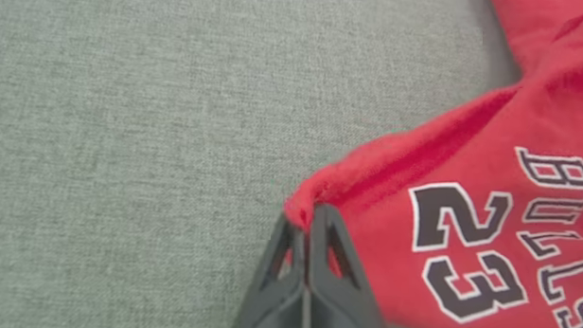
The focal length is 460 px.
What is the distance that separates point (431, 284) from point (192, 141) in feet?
0.31

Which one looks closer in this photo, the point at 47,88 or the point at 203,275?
the point at 203,275

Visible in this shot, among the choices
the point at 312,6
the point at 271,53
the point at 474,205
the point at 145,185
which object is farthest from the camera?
the point at 312,6

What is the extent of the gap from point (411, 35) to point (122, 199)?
16.0 cm

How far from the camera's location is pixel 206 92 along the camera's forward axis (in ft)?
0.58

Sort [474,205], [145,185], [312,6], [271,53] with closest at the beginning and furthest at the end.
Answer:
[474,205], [145,185], [271,53], [312,6]

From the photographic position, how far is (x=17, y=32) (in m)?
0.18

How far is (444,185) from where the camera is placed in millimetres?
123

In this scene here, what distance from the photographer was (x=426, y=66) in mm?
216

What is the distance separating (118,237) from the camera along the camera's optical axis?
13.8 centimetres

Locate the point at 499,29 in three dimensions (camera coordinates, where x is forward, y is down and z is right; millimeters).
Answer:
(254, -74, 115)

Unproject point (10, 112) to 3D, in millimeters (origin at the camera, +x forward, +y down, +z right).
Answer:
(155, -17, -94)

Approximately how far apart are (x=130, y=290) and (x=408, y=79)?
5.77 inches

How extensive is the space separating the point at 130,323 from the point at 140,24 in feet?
0.41

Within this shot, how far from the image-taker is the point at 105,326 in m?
0.12

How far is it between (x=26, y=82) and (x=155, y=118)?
1.85 inches

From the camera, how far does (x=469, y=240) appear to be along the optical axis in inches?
4.77

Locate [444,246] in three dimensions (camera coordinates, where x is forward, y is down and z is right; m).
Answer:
(0.117, 0.022, 0.040)

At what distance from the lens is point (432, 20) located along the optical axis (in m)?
0.24

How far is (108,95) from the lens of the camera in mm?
167

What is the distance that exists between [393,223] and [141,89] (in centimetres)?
10.8

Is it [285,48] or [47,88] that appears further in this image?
[285,48]

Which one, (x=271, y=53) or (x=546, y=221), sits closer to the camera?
(x=546, y=221)
